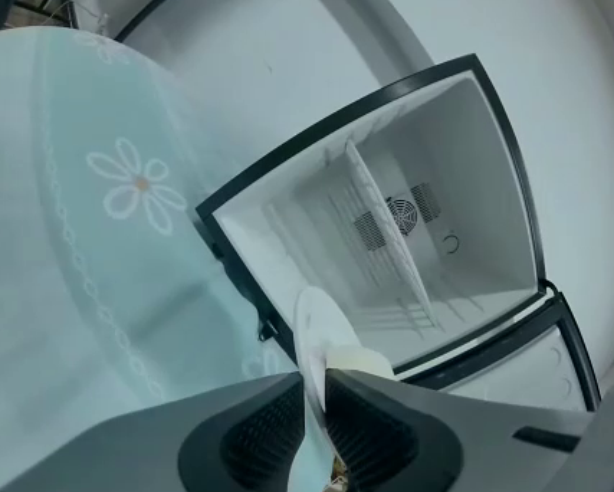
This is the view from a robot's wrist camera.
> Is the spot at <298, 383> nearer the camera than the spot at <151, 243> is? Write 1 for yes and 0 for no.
1
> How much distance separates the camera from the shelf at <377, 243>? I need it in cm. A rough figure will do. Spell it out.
forty-seven centimetres
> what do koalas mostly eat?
Koalas mostly eat eucalyptus leaves.
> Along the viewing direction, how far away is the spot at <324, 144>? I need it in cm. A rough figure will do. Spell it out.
twenty-five centimetres
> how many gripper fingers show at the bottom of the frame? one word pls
Two
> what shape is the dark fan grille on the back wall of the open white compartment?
The fan grille is round.
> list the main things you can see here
I can see an open fridge-like unit with a white interior, a pale teal surface with a flower pattern, a white wall, and gripper fingers with something white between them.
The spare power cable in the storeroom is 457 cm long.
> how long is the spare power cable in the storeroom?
The spare power cable is 457 cm long.
